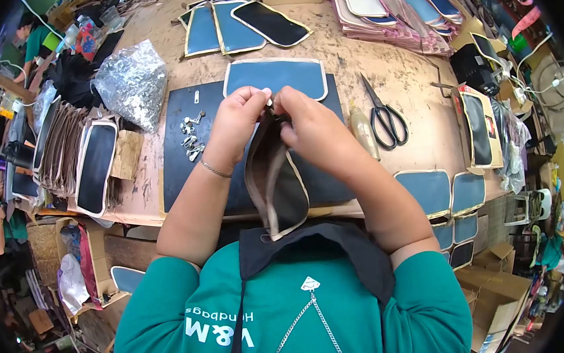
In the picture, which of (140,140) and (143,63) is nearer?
(143,63)

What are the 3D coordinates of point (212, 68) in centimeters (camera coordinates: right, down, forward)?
(-17.7, -28.0, 45.4)

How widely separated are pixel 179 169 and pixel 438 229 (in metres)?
0.91

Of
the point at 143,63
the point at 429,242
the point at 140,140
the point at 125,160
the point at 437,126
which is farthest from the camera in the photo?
the point at 437,126

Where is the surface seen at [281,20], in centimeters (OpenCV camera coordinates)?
(0.2, -45.8, 46.7)

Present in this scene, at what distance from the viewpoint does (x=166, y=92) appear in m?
0.43

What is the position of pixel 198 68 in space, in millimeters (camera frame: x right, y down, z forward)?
(-220, -287, 454)

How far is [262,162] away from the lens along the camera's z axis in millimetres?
321

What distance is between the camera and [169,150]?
0.40 metres

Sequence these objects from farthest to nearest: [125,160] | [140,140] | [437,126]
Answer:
[437,126], [140,140], [125,160]

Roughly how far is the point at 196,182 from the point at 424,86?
664 millimetres

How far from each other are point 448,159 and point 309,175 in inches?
17.19

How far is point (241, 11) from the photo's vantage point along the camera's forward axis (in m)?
0.45

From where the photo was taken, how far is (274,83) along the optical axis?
0.42 meters

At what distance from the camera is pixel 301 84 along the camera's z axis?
0.42 metres

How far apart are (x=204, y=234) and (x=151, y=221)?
244 mm

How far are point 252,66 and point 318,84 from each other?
0.16 metres

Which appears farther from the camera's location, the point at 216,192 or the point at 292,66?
the point at 292,66

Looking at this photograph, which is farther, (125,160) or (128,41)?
(128,41)

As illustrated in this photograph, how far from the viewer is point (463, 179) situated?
43.1 centimetres

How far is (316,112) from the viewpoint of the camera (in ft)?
0.81

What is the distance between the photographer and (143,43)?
0.31m

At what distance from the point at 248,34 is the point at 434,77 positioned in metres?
0.61
